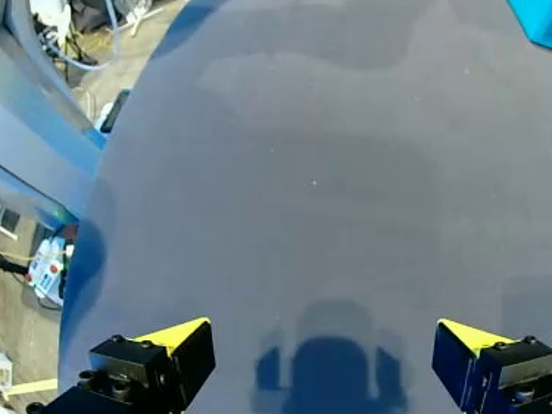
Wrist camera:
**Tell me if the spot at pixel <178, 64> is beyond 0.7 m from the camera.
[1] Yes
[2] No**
2

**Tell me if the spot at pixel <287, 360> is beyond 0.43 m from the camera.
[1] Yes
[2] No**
2

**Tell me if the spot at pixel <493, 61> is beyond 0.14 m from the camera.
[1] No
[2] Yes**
2

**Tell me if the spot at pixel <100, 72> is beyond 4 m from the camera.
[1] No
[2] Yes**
1

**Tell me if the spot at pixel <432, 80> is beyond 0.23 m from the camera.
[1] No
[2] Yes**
2

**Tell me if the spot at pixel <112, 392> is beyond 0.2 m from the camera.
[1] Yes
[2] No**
2

